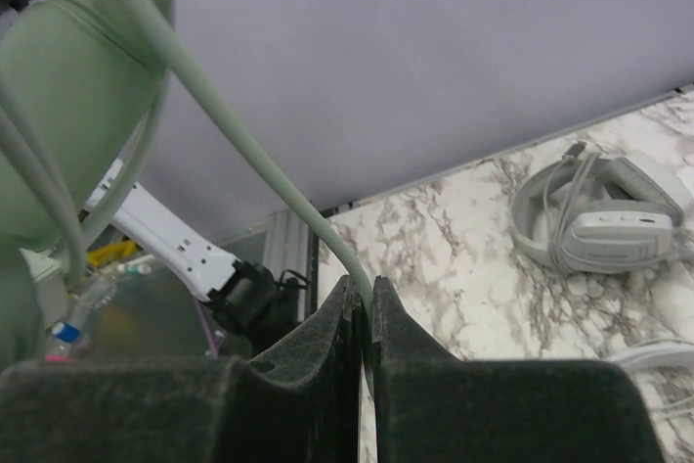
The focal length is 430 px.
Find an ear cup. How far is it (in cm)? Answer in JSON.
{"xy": [619, 174], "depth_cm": 49.8}
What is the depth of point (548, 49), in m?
0.677
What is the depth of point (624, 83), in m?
0.727
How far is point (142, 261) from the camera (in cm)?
90.5
